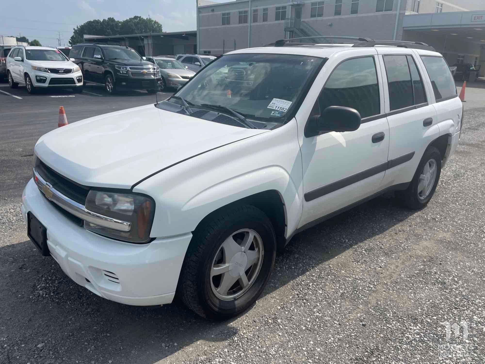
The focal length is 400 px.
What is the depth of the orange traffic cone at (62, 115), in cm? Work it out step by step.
Edges: (61, 105), (61, 126)
Actual size ≈ 31.8 cm
Size in the image = 126 − 105 = 21 px
Depth = focal length × actual size ÷ size in the image = 400 × 31.8 ÷ 21 = 605.7 cm
